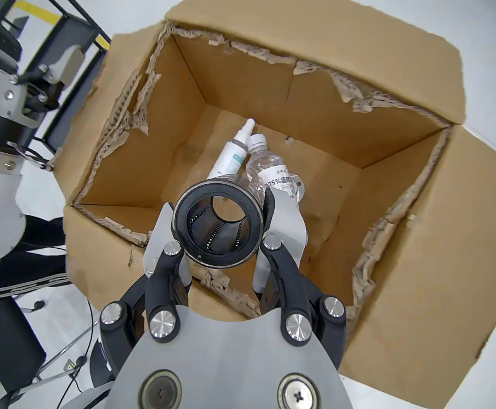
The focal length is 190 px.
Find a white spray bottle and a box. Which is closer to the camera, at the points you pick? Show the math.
White spray bottle: at (233, 155), depth ≈ 28.6 cm
Box: at (248, 77), depth ≈ 21.4 cm
Comparison: 21.4 < 28.6
Closer to the camera: box
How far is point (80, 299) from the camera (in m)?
1.170
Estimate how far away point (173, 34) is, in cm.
19.3
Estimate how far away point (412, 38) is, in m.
0.158
